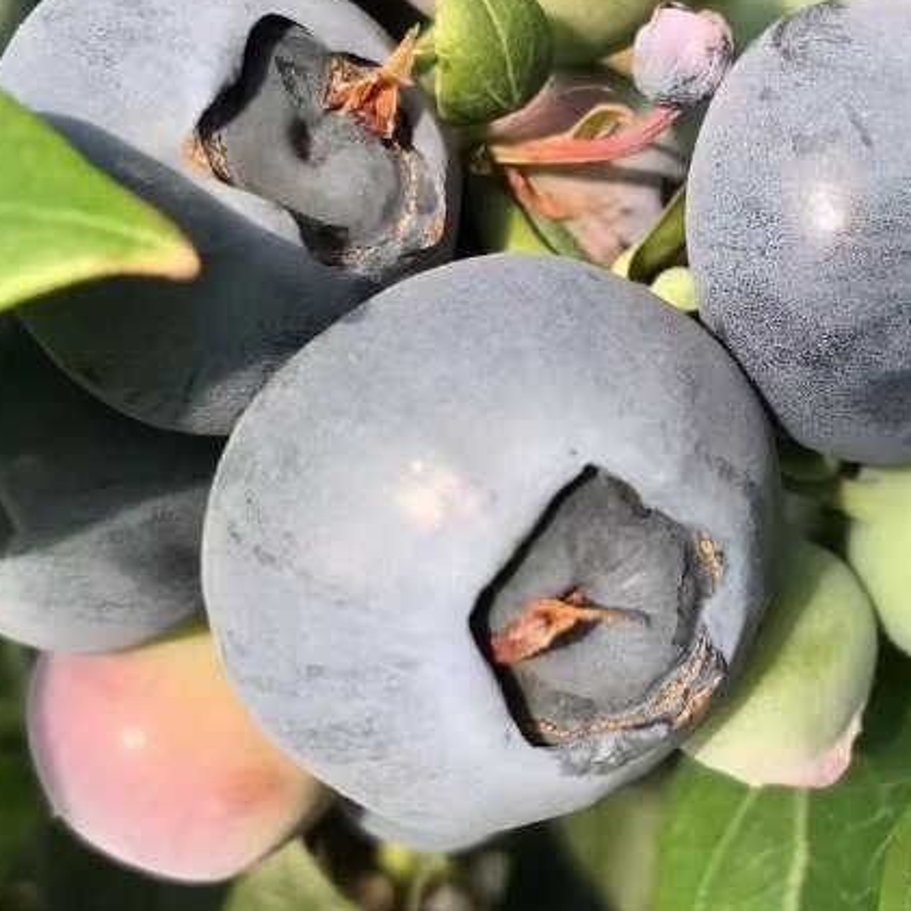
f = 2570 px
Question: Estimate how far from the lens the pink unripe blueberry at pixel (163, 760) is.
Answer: 10.2 centimetres.

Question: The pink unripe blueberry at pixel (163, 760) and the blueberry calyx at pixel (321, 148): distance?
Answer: 3.1 centimetres.

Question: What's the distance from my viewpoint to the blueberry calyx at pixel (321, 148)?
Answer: 8.2 centimetres.

